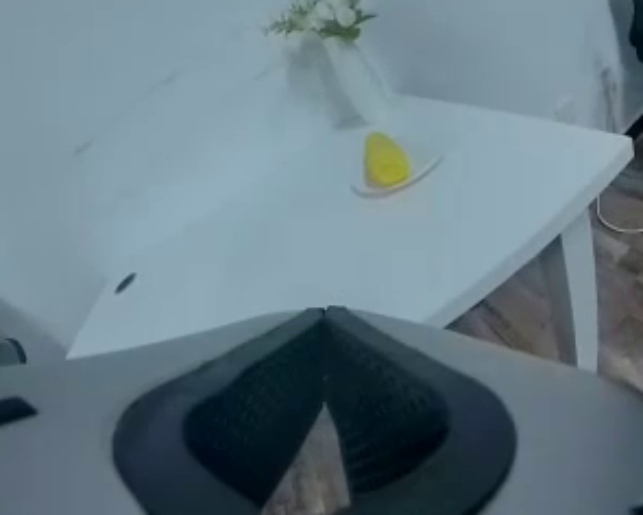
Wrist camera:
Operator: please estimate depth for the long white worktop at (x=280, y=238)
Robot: 53.7 centimeters
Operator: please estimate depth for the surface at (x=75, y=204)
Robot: 75.9 centimeters
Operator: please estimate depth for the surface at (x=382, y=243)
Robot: 39.1 centimeters
